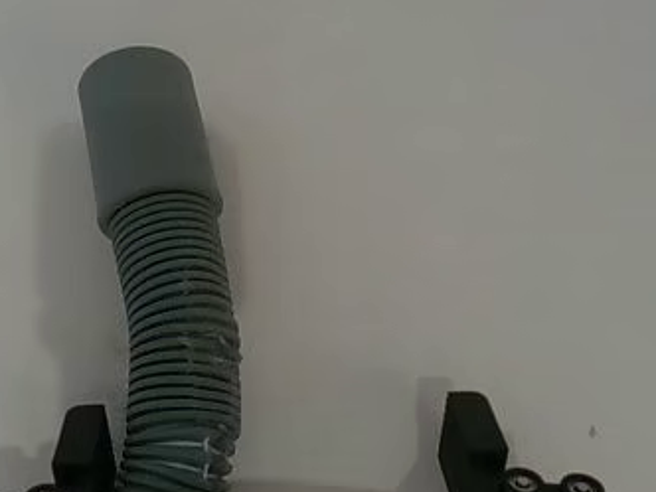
Q: whether point x=617, y=38 is farther from the viewer than point x=139, y=93
(yes/no)
A: Yes
Q: Depth of point x=36, y=64 from the viewer?
A: Point x=36, y=64 sits about 19.4 cm away.
Q: Depth of point x=372, y=265 from the viewer?
A: Maybe 18.1 cm.
Q: More than 9 cm between the camera and point x=457, y=89? (yes/no)
A: Yes
